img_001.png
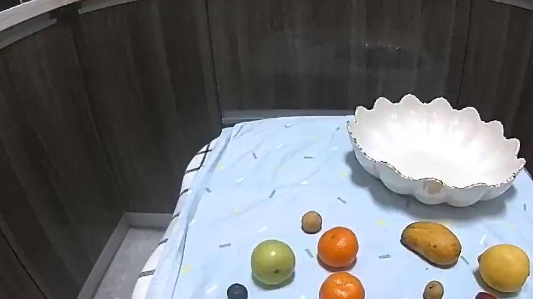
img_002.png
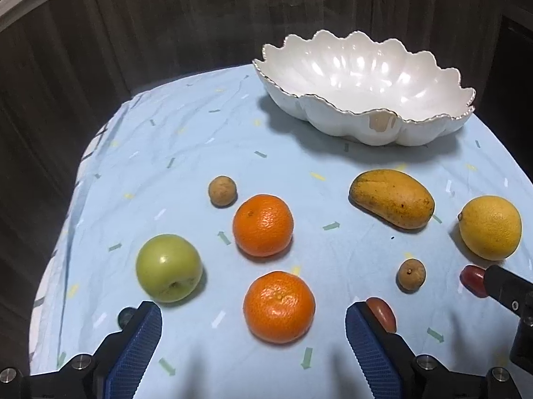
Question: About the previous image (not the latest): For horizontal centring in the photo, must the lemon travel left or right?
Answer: Left.

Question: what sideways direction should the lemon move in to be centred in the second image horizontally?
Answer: Left.

